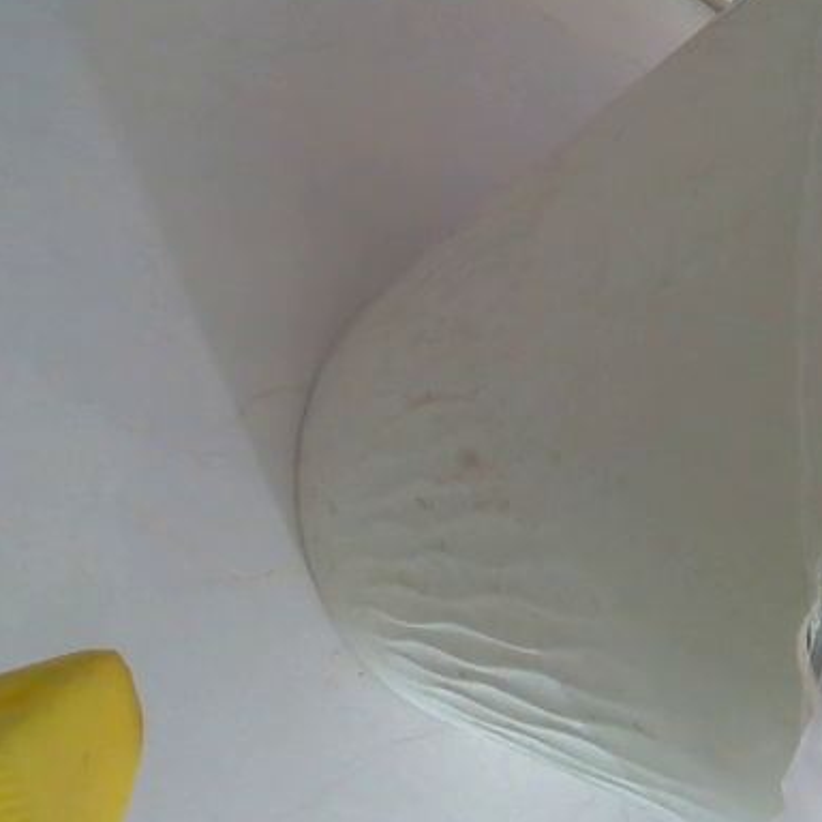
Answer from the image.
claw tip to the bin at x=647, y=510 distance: 7 centimeters
